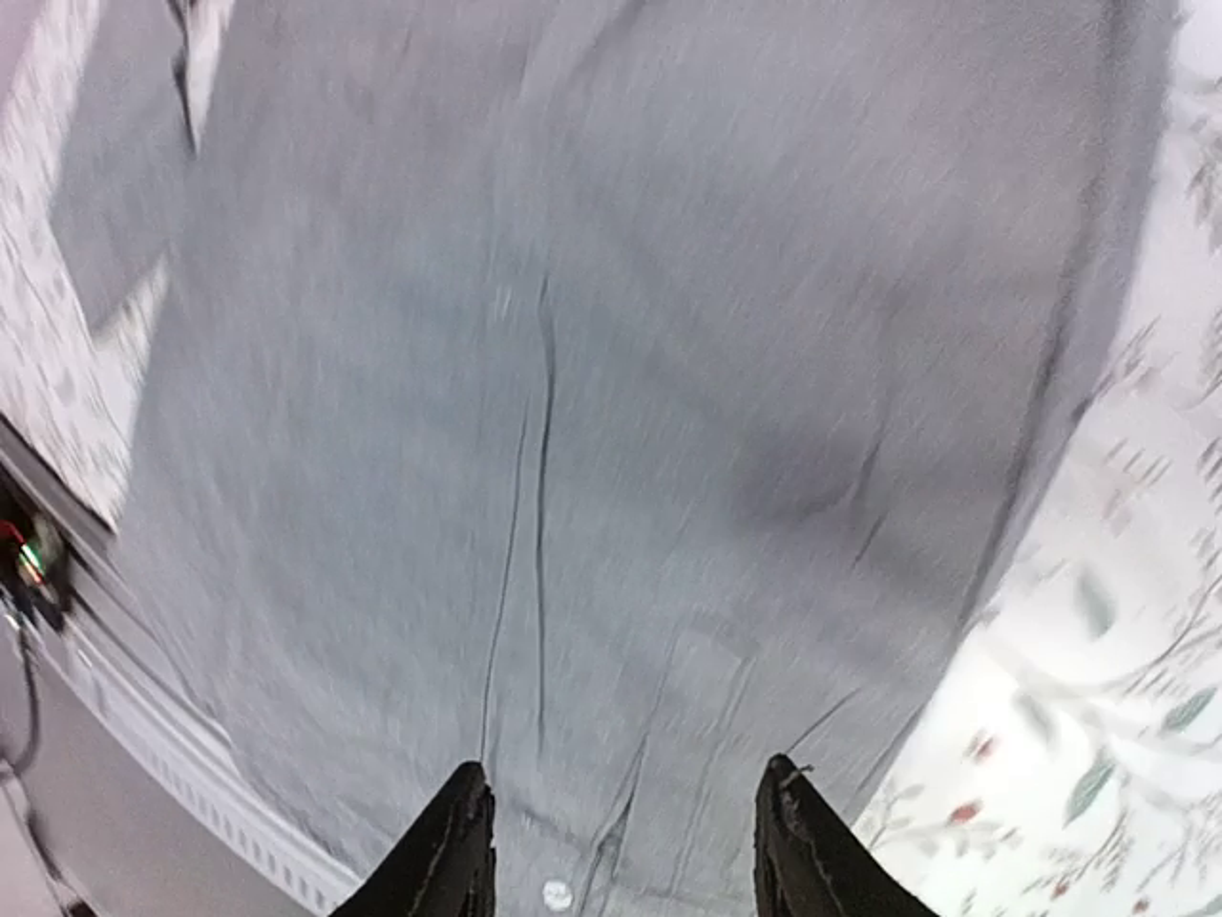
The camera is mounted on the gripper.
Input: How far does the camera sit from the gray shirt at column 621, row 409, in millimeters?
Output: Depth: 183 mm.
